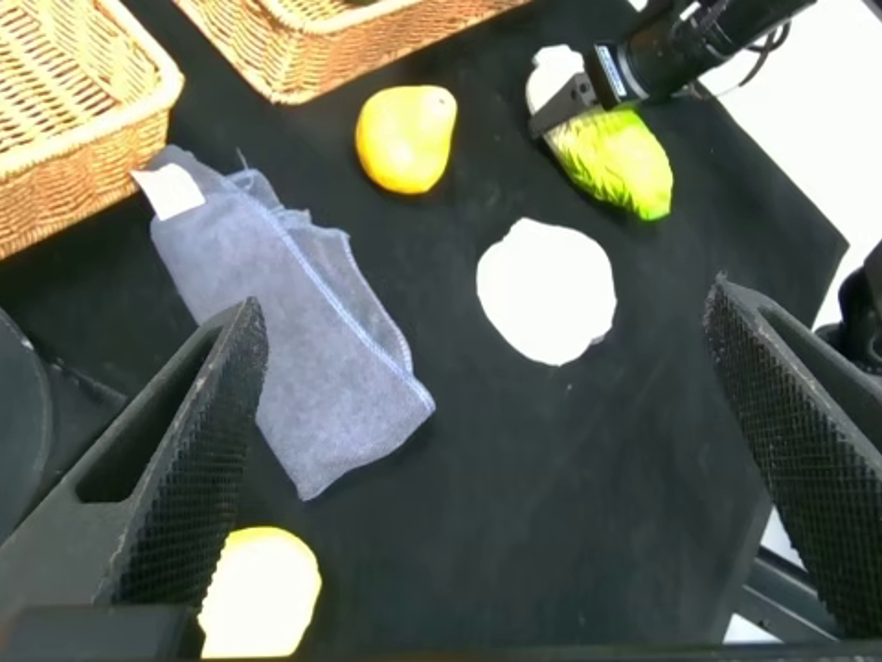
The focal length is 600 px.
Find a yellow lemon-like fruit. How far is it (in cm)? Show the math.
Pixel: (408, 113)
Endpoints: (407, 87), (407, 194)
Apparent size = 194 − 87 = 107 px
True size ≈ 7.1 cm
Depth = focal length × true size / apparent size = 600 × 7.1 / 107 = 39.8 cm
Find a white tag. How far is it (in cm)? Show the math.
Pixel: (173, 192)
Endpoints: (148, 199), (189, 174)
Apparent size = √((189 − 148)² + (199 − 174)²) = 48 px
True size ≈ 2.6 cm
Depth = focal length × true size / apparent size = 600 × 2.6 / 48 = 32.5 cm
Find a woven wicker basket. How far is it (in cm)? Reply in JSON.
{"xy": [21, 89], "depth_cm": 33.0}
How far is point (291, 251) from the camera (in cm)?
34.2
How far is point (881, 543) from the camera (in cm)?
7.5
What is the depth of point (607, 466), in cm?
41.0
